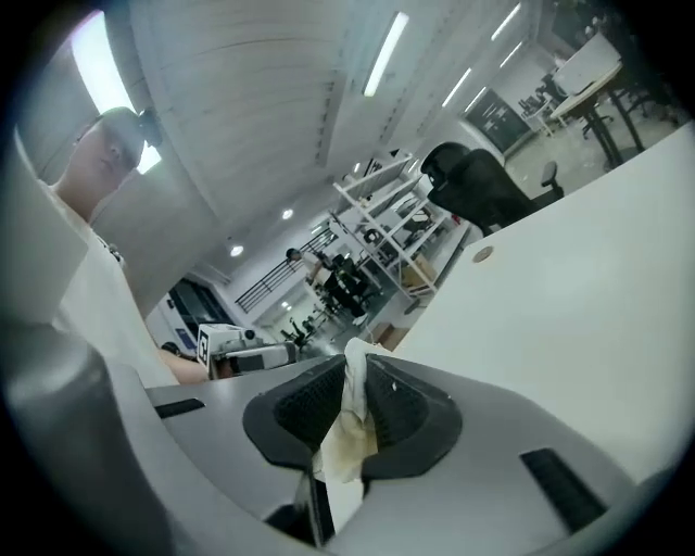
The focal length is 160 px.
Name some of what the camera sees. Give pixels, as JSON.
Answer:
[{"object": "crumpled white tissue", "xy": [350, 418]}]

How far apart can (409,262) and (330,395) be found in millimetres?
2062

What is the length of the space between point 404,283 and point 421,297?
1.078ft

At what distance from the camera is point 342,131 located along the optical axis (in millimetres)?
2351

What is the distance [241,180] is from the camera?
6.051 feet

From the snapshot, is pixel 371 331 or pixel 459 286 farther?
pixel 371 331

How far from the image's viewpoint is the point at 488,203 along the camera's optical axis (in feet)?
2.08

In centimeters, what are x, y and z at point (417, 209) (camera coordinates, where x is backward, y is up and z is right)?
(-236.3, 104.5, 96.9)

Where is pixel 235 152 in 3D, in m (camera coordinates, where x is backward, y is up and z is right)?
(-1.419, 1.477, -1.433)

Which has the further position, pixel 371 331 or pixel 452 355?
pixel 371 331

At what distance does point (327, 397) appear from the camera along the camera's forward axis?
7.8cm

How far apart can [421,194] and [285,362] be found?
148.38 inches

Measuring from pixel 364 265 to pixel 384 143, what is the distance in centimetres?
310.0

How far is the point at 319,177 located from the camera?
3.12 meters

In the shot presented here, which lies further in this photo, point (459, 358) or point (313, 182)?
point (313, 182)

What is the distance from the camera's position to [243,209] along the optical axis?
2302 millimetres

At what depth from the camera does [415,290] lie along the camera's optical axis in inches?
91.46

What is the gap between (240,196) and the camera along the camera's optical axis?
204.3 cm
